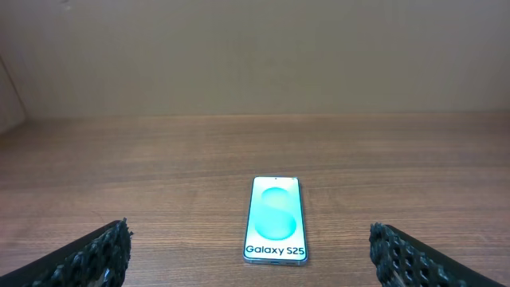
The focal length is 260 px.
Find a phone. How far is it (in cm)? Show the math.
Position in the image: (275, 238)
Endpoints: (248, 221), (303, 221)
Size in the image = 303 - 248 = 55 px
Real size ~ 6.8 cm
Depth = focal length * real size / size in the image = 260 * 6.8 / 55 = 32.1 cm
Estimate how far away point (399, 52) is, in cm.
55.9
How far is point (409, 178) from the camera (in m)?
0.401
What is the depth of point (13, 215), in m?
0.339
